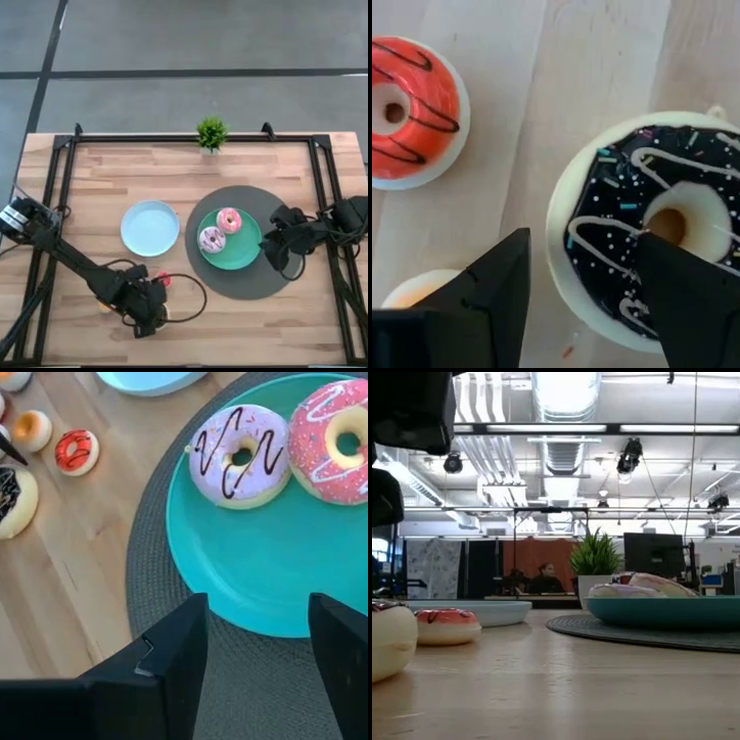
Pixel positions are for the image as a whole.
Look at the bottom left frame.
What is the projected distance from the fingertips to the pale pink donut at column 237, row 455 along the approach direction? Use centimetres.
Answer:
18.8 cm
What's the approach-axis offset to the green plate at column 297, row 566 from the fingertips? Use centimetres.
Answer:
13.4 cm
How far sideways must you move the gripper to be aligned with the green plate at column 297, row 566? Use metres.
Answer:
Right 0.035 m
